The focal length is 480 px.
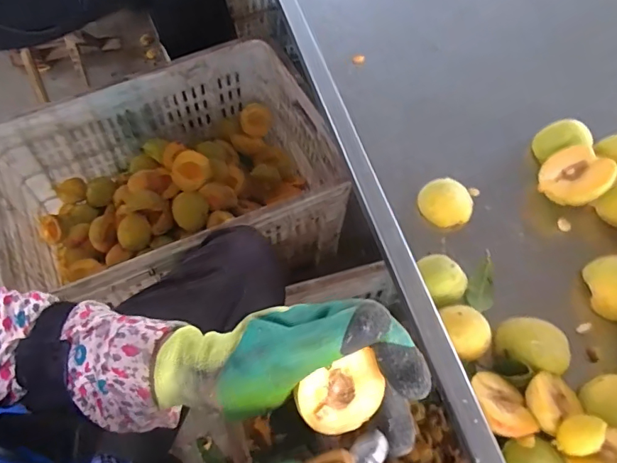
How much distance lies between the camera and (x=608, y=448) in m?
0.40

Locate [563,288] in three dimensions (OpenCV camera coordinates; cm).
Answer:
(25.3, 6.0, 50.7)

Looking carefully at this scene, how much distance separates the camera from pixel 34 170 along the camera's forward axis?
0.84 m

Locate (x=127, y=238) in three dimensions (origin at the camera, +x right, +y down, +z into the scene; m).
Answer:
(-0.318, 0.013, 0.812)

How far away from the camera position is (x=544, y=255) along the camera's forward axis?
0.53 meters

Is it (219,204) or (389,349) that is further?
(219,204)

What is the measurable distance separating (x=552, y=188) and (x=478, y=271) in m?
0.13

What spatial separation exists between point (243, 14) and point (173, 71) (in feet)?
1.18

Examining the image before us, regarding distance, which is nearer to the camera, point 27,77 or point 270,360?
point 270,360

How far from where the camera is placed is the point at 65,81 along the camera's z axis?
1195 mm

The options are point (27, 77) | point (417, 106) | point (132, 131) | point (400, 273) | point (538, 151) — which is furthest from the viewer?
point (27, 77)

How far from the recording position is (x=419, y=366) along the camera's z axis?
278 mm

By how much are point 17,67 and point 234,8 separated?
594mm

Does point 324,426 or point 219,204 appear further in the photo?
point 219,204

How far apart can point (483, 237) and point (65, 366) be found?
42.8 centimetres

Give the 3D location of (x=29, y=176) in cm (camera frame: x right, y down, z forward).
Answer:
(-51.6, -10.0, 84.7)

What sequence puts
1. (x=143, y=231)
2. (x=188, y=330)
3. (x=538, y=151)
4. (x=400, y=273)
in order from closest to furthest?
(x=188, y=330), (x=400, y=273), (x=538, y=151), (x=143, y=231)

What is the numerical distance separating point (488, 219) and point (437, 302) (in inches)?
5.06

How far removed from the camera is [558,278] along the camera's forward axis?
51.4cm

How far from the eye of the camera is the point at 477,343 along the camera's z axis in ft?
1.46

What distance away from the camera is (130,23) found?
51.24 inches

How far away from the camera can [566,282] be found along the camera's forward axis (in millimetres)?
511

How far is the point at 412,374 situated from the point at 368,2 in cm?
61.8
